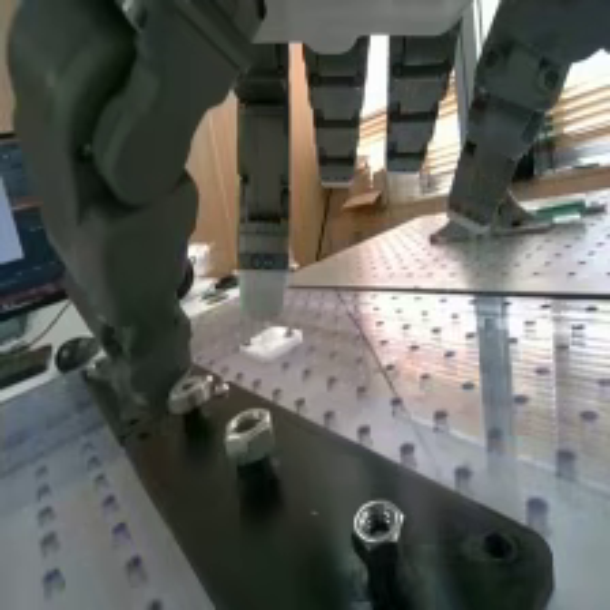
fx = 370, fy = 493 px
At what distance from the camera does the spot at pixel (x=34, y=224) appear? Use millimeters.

~900 millimeters

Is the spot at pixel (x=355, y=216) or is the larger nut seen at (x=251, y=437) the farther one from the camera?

The spot at pixel (x=355, y=216)

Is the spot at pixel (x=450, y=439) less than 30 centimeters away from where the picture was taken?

Yes

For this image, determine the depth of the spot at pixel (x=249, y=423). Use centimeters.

~15.3 centimeters

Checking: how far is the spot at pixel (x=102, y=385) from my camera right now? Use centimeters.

~31.2 centimeters

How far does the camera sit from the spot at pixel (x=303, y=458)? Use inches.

~6.1 inches

